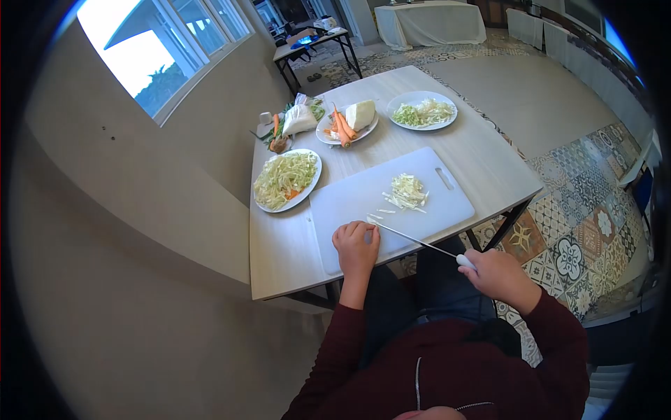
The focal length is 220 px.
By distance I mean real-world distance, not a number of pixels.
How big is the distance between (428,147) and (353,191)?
239mm

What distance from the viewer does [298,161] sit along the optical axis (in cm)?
59.1

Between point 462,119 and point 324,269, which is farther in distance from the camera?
point 462,119

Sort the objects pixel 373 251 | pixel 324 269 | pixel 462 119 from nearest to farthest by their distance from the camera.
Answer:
1. pixel 373 251
2. pixel 324 269
3. pixel 462 119

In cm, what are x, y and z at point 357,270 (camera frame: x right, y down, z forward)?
(3.4, 10.3, 39.5)

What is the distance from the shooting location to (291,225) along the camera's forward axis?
0.548 m

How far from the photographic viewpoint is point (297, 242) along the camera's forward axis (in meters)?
0.514

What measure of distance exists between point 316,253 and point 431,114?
50.7 cm

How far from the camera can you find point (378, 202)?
48.5 centimetres

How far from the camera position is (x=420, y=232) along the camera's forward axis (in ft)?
1.380

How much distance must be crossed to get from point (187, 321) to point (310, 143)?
65.2 cm

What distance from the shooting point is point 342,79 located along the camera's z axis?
2.351 meters

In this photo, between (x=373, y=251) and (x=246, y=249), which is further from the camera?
(x=246, y=249)

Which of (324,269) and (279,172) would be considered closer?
(324,269)

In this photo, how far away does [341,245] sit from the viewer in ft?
1.382

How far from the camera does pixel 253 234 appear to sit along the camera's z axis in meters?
0.580

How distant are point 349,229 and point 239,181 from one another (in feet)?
1.568

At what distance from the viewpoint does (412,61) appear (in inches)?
84.84

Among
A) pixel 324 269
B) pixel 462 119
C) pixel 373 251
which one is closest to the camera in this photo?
pixel 373 251

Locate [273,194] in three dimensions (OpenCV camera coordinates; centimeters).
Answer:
(-17.8, -5.7, 56.8)

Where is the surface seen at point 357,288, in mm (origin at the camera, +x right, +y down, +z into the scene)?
(35, 139, 394)

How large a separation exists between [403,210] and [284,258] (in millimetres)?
302

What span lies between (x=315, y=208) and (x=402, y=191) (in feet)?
0.710
